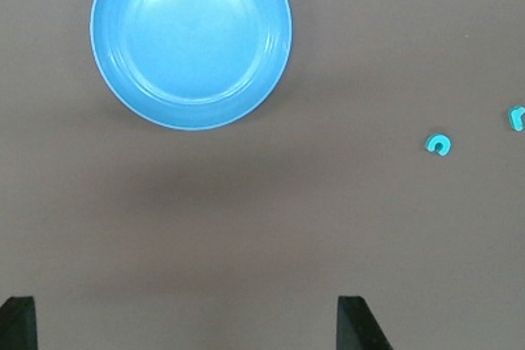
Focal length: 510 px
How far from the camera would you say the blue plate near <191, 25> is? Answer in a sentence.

The blue plate near <191, 25> lies at roughly 51.9 centimetres from the camera.

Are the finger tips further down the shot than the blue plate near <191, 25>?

Yes.

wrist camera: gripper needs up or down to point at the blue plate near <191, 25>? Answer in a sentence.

As shown by the wrist cam, the gripper reaches the blue plate near <191, 25> in aim by moving up.

